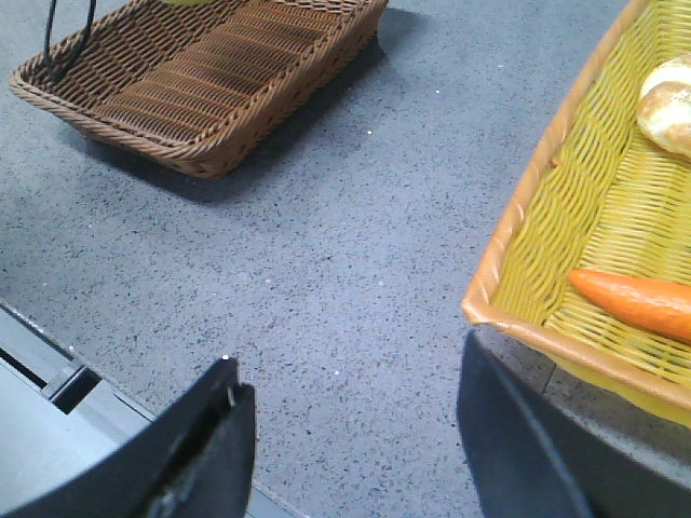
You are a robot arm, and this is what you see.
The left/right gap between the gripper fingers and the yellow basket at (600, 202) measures 17.8 cm right.
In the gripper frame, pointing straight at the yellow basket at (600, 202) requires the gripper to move down.
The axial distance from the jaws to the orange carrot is 16.7 cm.
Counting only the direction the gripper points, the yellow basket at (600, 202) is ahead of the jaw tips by 26.8 cm.
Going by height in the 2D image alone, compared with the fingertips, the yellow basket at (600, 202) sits higher.
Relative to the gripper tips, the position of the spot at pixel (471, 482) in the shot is lower.
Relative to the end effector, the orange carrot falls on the right.
